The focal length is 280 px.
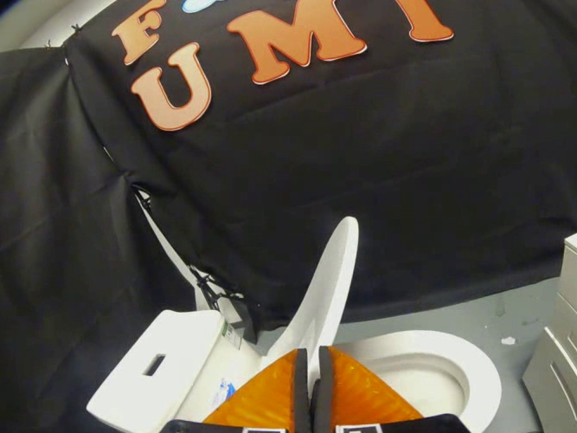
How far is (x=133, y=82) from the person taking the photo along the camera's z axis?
3.126ft

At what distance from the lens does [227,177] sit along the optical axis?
3.594 ft

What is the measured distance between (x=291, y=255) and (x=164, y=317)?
0.680 m

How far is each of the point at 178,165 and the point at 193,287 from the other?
0.700m

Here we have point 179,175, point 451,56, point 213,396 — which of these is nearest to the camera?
point 213,396

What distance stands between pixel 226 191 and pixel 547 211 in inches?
53.07

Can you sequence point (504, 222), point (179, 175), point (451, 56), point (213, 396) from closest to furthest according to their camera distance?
point (213, 396), point (451, 56), point (504, 222), point (179, 175)

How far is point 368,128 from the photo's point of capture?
864mm

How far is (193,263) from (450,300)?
1271 mm

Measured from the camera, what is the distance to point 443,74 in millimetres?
717

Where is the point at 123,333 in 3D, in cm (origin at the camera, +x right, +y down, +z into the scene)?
(-64.2, 48.8, 85.6)

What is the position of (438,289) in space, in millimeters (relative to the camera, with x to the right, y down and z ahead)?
(666, 367, 1101)

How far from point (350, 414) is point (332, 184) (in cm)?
95.0

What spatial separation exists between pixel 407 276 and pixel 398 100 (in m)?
0.808

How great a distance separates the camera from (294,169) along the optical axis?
1.005m

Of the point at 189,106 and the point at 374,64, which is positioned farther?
the point at 189,106

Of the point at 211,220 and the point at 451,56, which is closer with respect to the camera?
the point at 451,56

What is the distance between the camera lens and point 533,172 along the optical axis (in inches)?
30.06

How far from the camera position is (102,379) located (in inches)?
25.55

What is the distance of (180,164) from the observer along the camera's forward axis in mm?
1128

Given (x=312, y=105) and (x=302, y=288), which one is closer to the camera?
(x=312, y=105)

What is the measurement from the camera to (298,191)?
1043 millimetres

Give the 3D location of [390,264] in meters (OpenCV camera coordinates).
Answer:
(0.419, 0.224, 1.098)
